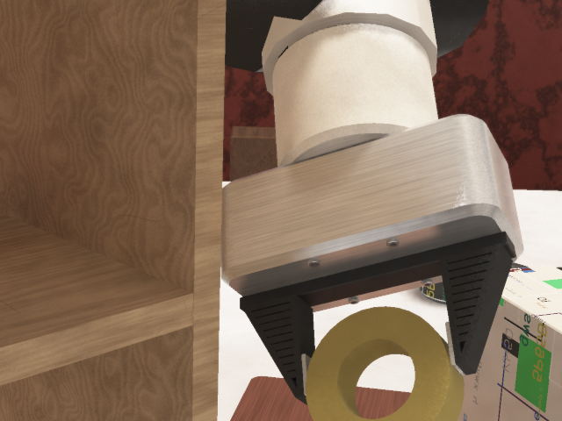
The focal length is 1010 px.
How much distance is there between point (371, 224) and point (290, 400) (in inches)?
13.68

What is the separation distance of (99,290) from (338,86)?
0.142 metres

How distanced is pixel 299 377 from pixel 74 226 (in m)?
0.108

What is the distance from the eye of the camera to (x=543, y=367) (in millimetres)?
503

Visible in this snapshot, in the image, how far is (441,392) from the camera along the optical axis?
377mm

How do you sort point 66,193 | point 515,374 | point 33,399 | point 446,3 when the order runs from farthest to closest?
point 515,374, point 446,3, point 33,399, point 66,193

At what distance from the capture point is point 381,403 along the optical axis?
0.722 metres

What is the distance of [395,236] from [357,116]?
5.5 cm

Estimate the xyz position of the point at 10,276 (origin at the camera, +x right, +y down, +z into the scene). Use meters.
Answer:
(-0.096, 0.023, 0.358)

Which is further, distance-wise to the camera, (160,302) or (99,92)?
(99,92)

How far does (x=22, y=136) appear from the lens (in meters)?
0.412

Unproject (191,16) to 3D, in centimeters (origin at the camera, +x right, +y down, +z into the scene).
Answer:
(-2.9, -6.2, 32.5)

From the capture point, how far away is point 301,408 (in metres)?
0.709

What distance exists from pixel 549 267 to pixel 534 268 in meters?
0.010

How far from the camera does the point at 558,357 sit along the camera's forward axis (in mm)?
491

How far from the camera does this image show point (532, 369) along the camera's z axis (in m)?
0.512

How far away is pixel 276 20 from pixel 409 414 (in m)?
0.189

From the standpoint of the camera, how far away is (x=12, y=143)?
418mm

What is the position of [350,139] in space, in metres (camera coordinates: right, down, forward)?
(0.029, -0.029, 0.421)

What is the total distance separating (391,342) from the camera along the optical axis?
0.398 metres

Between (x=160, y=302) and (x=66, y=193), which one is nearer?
(x=160, y=302)

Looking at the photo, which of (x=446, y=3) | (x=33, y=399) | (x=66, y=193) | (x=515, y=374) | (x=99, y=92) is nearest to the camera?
(x=99, y=92)
